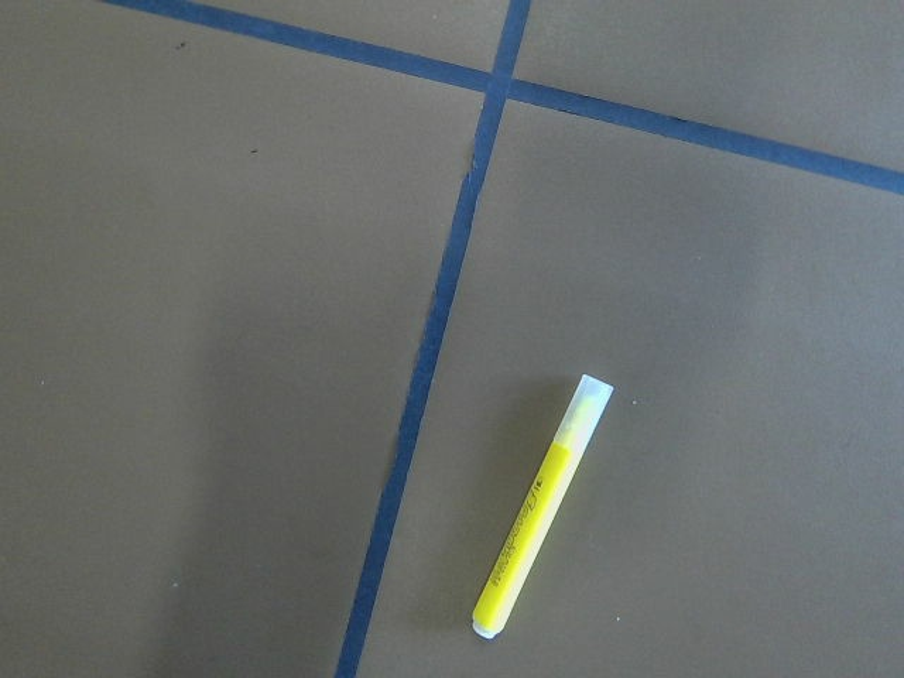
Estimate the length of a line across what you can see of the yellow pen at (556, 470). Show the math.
Real span ≈ 13.4 cm
Endpoints: (481, 634), (598, 380)
Span in pixels = √((598 − 481)² + (634 − 380)²) = 280 px
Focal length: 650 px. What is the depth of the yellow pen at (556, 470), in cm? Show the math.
Depth = focal length × real span ÷ span in pixels = 650 × 13.4 ÷ 280 = 31.1 cm
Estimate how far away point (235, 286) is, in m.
0.324
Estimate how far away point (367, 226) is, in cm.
32.2
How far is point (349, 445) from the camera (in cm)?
32.2
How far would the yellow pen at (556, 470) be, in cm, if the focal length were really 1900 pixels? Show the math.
Depth = focal length × real span ÷ span in pixels = 1900 × 13.4 ÷ 280 = 90.9 cm
